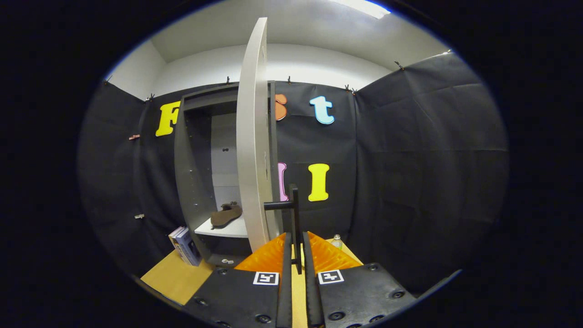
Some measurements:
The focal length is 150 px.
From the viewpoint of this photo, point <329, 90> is 109.5 centimeters away.
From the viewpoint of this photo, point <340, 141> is 114.7 centimeters away.
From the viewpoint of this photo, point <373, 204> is 101.3 centimeters away.
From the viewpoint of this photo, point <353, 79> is 112.9 centimeters away.
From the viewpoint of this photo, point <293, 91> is 105.5 centimeters away.
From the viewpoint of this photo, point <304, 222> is 117.2 centimeters away.
